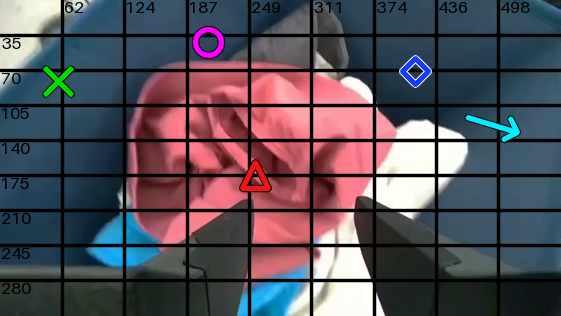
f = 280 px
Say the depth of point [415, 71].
around 12.1 inches
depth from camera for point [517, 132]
around 8.4 inches
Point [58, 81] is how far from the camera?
around 6.1 inches
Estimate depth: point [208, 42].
around 10.1 inches
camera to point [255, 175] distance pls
around 7.1 inches
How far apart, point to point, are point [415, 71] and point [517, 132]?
around 5.0 inches
